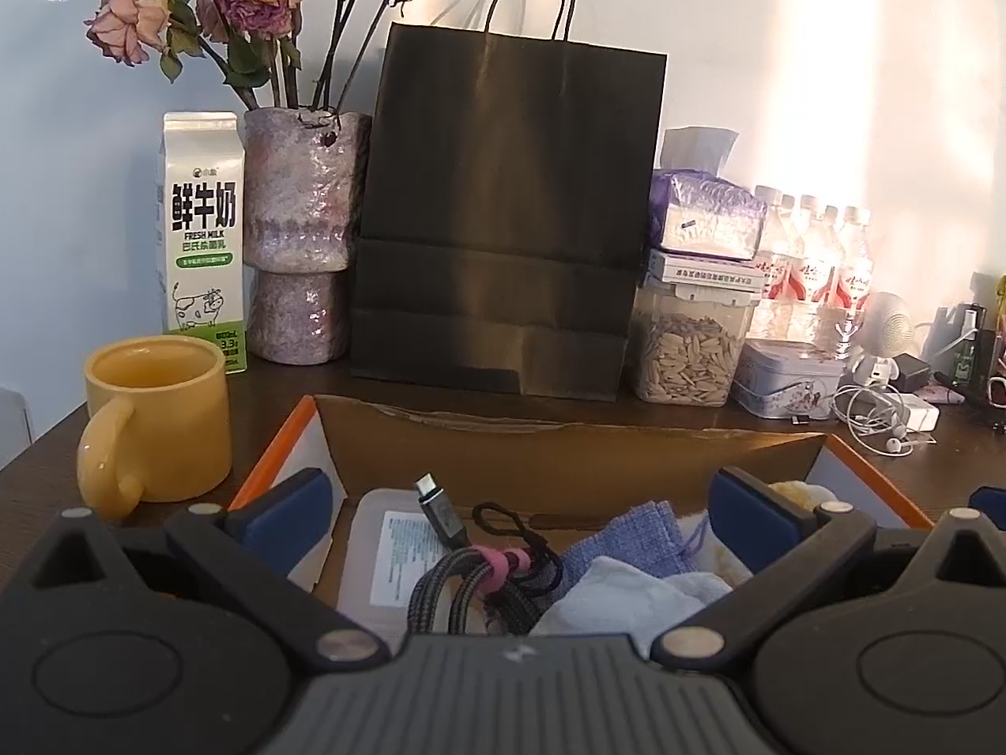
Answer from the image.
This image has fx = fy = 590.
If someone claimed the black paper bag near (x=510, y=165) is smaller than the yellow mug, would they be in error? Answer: Yes.
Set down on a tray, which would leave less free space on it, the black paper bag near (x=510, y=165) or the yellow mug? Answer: The black paper bag.
